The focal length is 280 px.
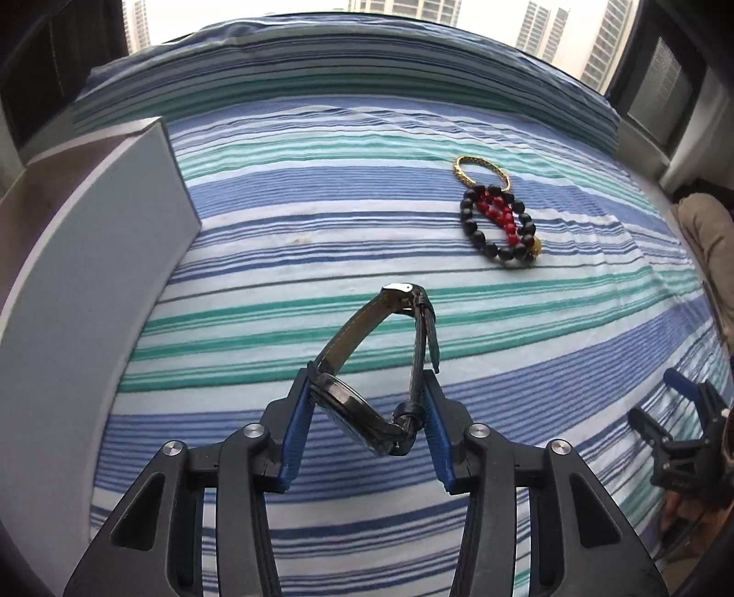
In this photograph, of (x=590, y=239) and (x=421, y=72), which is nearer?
(x=590, y=239)

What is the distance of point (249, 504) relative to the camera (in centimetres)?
4.8

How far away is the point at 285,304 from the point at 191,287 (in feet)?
0.23

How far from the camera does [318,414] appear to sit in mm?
140

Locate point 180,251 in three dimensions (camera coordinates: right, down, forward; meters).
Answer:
(-0.135, -0.038, 0.173)

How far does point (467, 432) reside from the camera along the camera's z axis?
7.5cm

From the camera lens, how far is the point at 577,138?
420 mm

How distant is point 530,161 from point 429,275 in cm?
27.6

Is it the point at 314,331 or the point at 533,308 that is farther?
the point at 533,308

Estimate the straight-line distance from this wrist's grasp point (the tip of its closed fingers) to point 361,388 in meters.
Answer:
0.02

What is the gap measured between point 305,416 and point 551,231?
0.899 ft

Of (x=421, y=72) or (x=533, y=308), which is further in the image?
(x=421, y=72)

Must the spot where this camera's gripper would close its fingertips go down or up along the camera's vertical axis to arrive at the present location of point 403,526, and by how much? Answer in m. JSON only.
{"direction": "down", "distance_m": 0.080}

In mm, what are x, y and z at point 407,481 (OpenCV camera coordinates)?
(22, 92, 126)

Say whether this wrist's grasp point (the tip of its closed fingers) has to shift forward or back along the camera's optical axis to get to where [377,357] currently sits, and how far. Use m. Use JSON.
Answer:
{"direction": "forward", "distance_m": 0.028}

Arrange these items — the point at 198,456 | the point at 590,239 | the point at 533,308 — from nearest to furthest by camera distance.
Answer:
the point at 198,456 → the point at 533,308 → the point at 590,239

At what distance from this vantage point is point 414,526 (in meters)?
0.11

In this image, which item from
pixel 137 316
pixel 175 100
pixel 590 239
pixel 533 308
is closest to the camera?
pixel 137 316

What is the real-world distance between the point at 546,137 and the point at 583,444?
19.11 inches

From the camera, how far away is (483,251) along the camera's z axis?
20.4 centimetres

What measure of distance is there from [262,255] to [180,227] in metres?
0.07

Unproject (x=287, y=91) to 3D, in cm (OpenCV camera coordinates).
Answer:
(-11.7, -32.0, 32.8)

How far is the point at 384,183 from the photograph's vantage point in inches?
9.18

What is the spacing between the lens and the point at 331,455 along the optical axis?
130 mm

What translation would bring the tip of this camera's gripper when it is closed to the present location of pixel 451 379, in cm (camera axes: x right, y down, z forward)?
(5.0, 0.9, 2.5)

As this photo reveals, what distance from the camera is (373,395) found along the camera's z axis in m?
0.15

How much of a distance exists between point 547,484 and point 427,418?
48 mm
